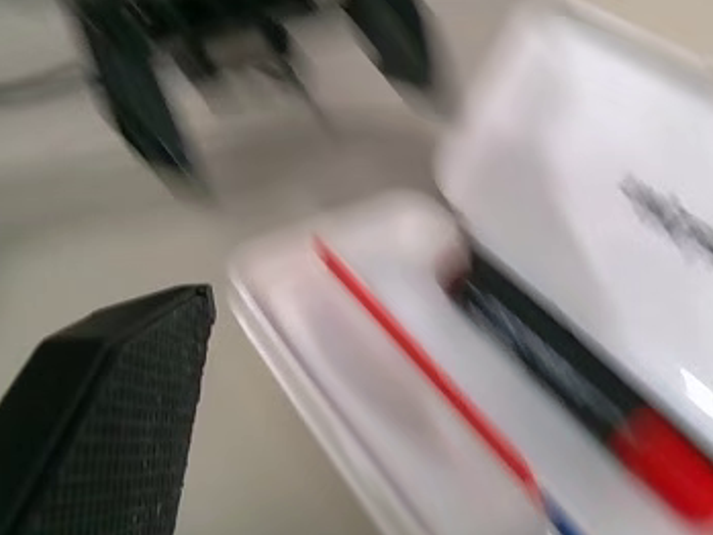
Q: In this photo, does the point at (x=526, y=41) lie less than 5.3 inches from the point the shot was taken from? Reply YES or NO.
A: NO
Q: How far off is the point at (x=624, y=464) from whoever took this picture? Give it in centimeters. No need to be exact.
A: 23 centimeters
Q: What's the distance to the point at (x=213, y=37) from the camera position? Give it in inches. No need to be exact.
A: 10 inches
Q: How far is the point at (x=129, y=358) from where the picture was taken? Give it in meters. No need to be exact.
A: 0.08 meters
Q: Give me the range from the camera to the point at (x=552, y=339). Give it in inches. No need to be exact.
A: 10 inches
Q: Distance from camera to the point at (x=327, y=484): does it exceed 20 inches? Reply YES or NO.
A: NO
